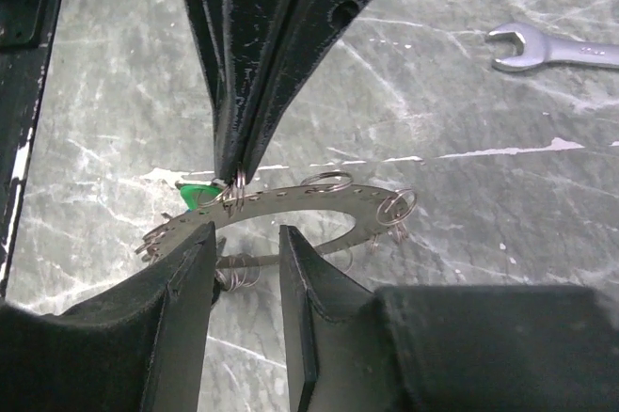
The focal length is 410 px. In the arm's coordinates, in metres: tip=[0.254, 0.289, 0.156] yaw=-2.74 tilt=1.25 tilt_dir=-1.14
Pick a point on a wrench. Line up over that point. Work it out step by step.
Wrench: at (545, 49)
Going straight down, the gripper lands at: (278, 288)
Gap right in the image ≈ 0.210 m
Gap up in the image ≈ 0.175 m
Image right, in the arm's axes = (cos(yaw), sin(yaw)) = (cos(-2.74), sin(-2.74)) = (-0.920, -0.391)
Image up, in the arm's axes = (-sin(yaw), cos(yaw)) = (0.391, -0.920)
Move = gap right × image right + gap up × image up = 0.210 × (-0.920, -0.391) + 0.175 × (0.391, -0.920) = (-0.125, -0.243) m
Target = tip + move = (0.254, 0.289) + (-0.125, -0.243) = (0.129, 0.046) m
Distance to move = √((-0.125)² + (-0.243)²) = 0.273 m
Lined up already (within 0.02 m)? 0.273 ≥ 0.02, so no
